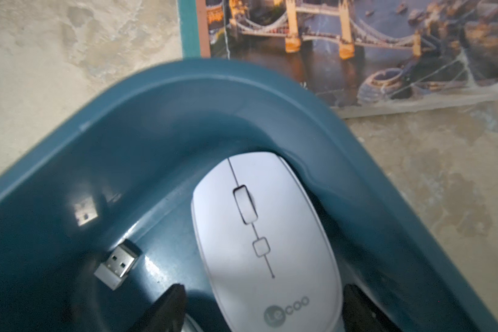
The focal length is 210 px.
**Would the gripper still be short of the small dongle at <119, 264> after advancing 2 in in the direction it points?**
no

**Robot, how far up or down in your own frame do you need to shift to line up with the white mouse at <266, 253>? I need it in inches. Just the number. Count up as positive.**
0.9

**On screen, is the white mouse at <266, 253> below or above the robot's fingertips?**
above

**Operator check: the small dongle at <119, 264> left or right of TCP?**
left

